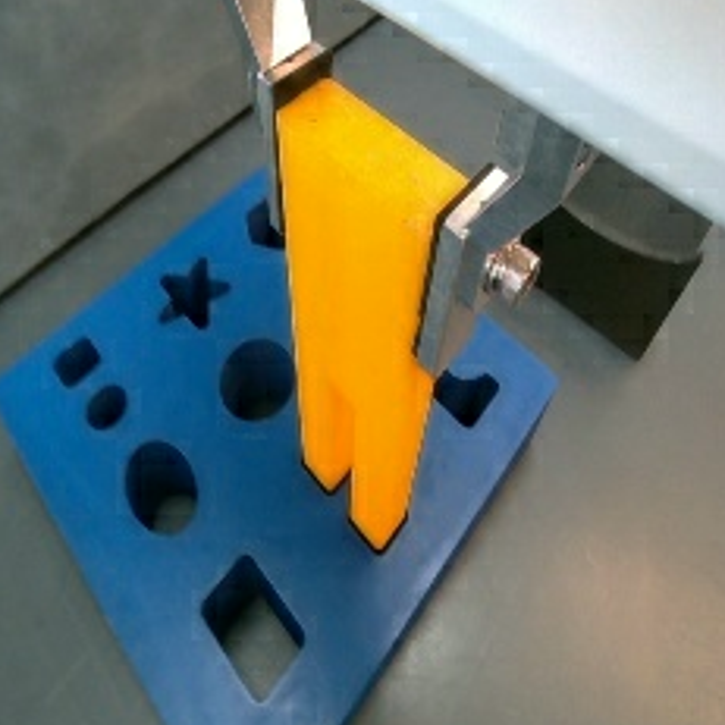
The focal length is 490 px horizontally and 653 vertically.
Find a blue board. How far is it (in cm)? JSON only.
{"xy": [177, 384], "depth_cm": 27.5}
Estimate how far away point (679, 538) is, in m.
0.283
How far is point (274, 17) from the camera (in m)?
0.126
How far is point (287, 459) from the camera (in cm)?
25.4
